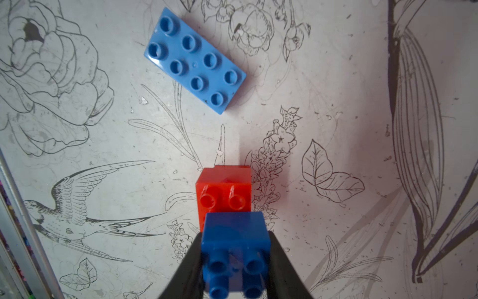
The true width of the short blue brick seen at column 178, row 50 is 3.1cm.
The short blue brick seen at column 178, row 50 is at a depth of 11.0cm.
